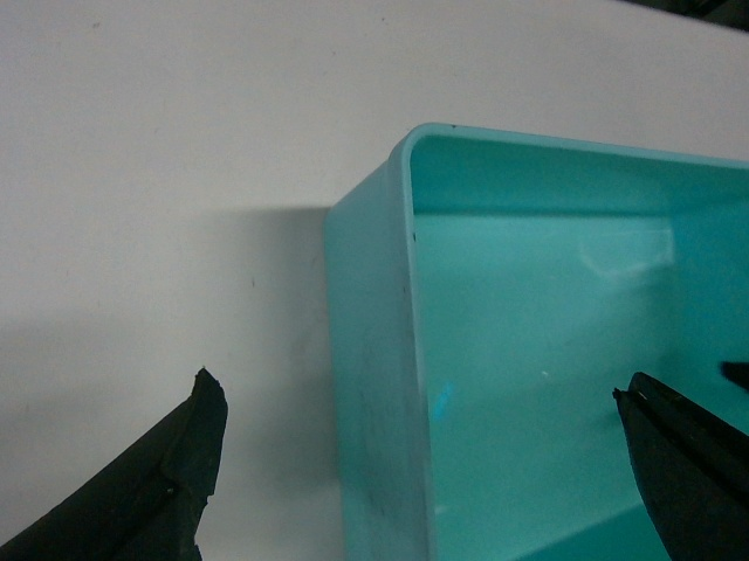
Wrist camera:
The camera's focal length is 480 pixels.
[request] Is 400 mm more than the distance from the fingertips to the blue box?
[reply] Yep
